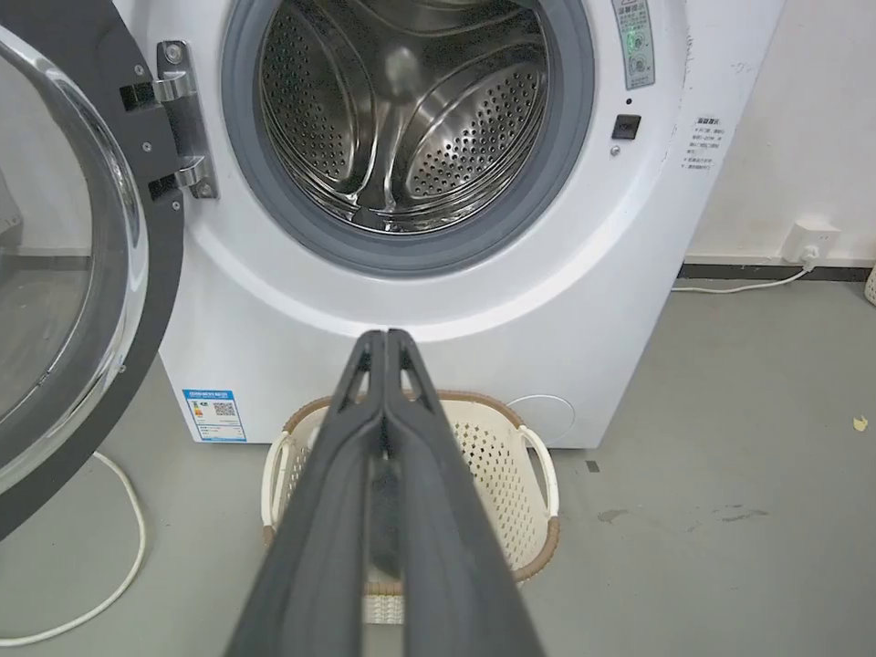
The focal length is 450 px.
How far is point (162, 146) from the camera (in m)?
0.374
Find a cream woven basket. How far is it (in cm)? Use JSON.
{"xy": [492, 434], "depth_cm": 57.2}
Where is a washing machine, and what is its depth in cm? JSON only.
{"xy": [228, 181], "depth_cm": 44.2}
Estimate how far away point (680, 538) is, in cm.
57.6
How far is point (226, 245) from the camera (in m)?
0.482
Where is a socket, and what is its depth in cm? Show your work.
Position in the image: (812, 231)
Endpoints: (796, 263), (823, 217)
Size in pixels = sqrt((823 - 796)^2 + (263 - 217)^2) = 53 px
Physical size: about 12.6 cm
Distance = focal length * physical size / size in pixels = 450 * 12.6 / 53 = 107.0 cm
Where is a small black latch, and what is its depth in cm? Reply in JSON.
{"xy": [625, 129], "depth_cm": 40.4}
